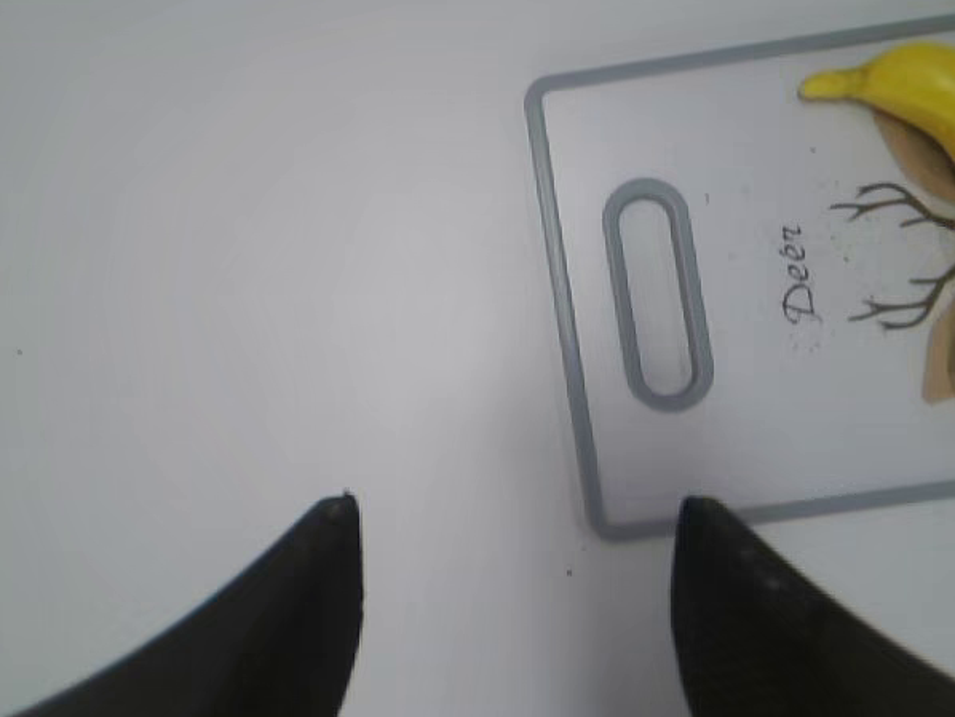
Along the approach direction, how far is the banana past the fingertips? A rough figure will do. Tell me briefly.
10 in ahead.

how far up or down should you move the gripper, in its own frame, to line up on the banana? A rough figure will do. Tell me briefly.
Approximately 2 in up.

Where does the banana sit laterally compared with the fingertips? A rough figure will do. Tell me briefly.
Something like 7 in to the right.

